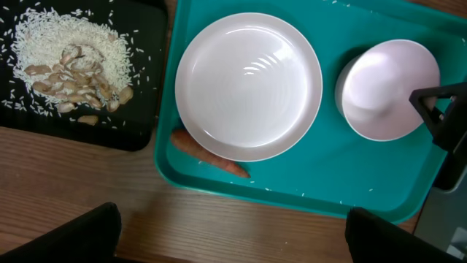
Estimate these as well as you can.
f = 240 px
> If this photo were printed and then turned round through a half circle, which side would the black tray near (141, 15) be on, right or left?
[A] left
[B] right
B
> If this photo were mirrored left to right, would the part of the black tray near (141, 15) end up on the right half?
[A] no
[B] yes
B
